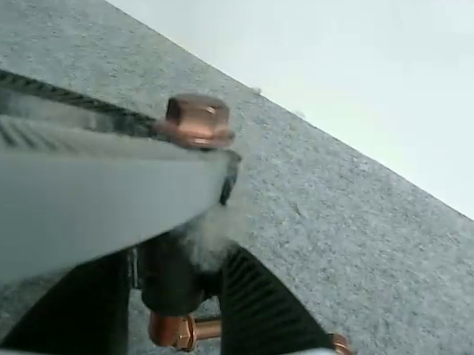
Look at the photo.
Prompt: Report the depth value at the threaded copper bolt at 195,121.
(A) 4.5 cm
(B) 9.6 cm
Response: (B)

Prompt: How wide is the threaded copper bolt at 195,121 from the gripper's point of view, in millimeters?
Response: 16 mm

